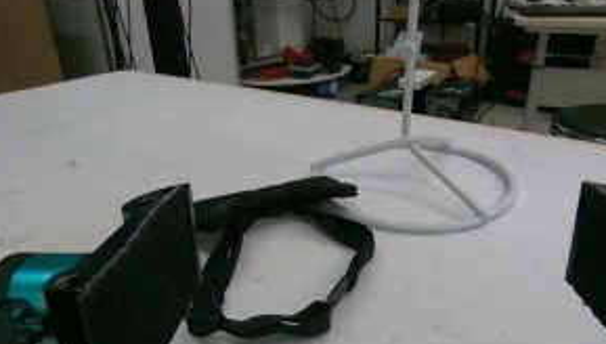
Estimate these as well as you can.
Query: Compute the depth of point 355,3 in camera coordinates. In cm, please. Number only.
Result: 339.8
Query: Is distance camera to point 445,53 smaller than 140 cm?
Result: No.
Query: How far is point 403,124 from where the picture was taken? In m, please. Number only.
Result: 0.308
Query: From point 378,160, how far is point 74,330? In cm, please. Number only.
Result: 30.0
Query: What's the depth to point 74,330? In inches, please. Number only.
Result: 2.5
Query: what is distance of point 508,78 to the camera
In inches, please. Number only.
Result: 99.0
